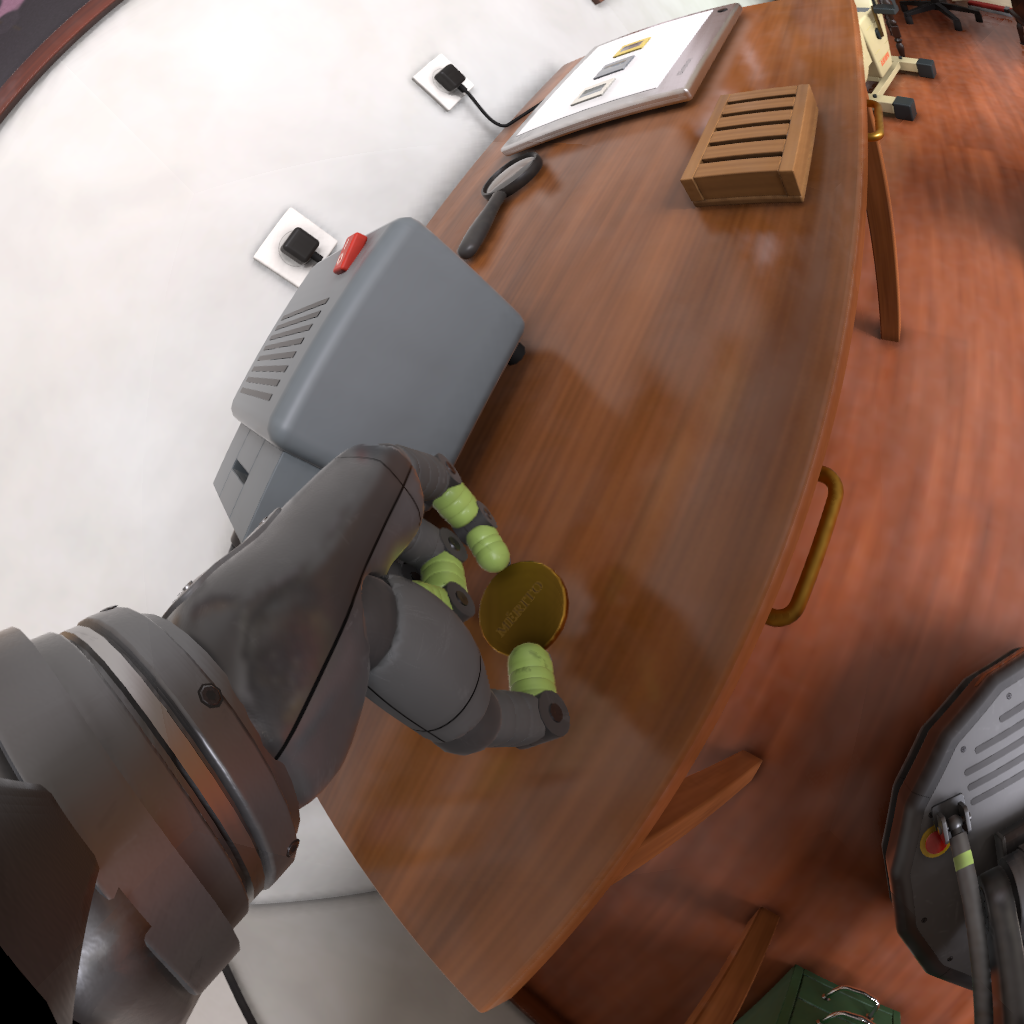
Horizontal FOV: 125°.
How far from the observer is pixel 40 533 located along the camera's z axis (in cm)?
36.2

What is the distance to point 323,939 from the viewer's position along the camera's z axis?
678 millimetres

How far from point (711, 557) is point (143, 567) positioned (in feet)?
2.04

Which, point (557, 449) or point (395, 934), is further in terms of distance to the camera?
point (395, 934)

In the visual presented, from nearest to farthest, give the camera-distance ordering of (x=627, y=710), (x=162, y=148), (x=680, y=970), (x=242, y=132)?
(x=627, y=710), (x=162, y=148), (x=242, y=132), (x=680, y=970)

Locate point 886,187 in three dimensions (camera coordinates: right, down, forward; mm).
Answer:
(620, -537, 469)

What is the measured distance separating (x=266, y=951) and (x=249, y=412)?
3.494 ft

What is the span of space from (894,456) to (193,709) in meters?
1.07

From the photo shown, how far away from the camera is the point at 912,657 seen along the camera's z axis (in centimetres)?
59.5

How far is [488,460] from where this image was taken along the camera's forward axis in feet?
0.97

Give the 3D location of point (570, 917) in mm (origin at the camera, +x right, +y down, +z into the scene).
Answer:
(26, 181, 155)

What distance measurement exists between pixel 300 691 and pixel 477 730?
0.06m

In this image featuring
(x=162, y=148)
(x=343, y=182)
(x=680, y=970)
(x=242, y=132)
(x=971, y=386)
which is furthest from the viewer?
(x=971, y=386)

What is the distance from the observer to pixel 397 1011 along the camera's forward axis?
0.55 metres

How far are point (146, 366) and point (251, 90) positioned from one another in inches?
15.16

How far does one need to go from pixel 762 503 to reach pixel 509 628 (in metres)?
0.12

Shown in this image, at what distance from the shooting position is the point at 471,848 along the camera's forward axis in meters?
0.20

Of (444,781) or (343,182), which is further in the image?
(343,182)

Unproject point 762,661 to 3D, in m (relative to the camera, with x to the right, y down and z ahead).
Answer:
(0.480, 0.286, 0.783)

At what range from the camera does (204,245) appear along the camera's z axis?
41.5 centimetres

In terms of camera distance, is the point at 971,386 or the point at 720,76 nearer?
the point at 720,76

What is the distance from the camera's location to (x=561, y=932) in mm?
155

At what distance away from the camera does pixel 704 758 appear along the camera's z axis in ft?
2.55
